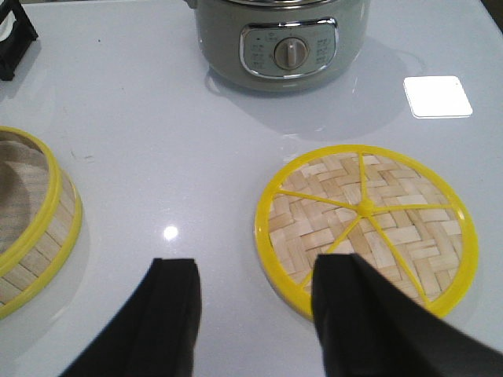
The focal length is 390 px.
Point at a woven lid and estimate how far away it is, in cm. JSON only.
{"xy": [369, 224], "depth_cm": 37.9}
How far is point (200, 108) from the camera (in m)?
0.55
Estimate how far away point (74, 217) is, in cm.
42.6
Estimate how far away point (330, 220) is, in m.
0.39
